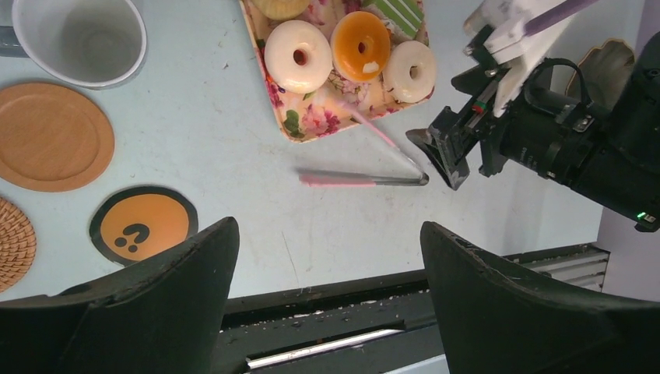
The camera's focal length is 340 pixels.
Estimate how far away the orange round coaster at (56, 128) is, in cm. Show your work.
True size ≈ 8.8 cm
Opposite edges: (57, 85), (57, 191)
Apparent size = 191 - 85 = 106 px
Distance = focal length · true size / apparent size = 340 · 8.8 / 106 = 28.2 cm
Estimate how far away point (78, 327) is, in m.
0.056
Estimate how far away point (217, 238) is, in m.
0.122
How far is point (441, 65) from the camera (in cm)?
44.4
